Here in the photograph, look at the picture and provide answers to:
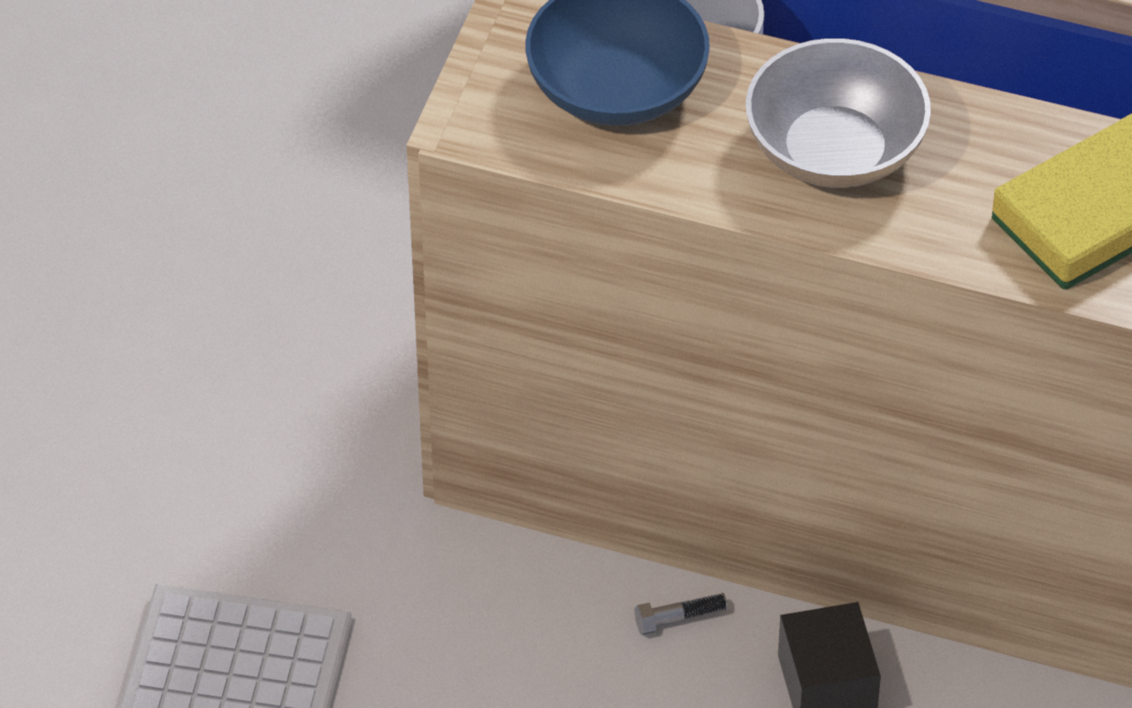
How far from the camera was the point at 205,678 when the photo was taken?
2.694 metres

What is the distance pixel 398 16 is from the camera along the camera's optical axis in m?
3.081

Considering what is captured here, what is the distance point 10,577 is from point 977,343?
2.234ft

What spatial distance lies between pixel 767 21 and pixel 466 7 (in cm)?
40.5

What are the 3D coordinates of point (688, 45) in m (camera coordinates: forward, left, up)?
(2.561, -0.074, 0.187)

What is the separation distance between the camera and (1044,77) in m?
2.695

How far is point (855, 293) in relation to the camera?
2499mm

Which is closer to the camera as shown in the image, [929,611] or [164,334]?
[929,611]

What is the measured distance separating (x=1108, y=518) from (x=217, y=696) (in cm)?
57.4

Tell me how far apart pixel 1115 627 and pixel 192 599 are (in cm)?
59.3

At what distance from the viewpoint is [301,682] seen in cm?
269.2

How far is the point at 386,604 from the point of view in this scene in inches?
108.32

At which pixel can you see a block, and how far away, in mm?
(829, 658), 2667 mm

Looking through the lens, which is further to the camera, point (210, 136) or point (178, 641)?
point (210, 136)

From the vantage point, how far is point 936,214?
249.9cm

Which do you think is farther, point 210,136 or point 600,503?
point 210,136

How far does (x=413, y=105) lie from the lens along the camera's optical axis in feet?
9.928

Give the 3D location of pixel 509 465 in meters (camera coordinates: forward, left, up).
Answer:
(2.742, 0.036, -0.072)
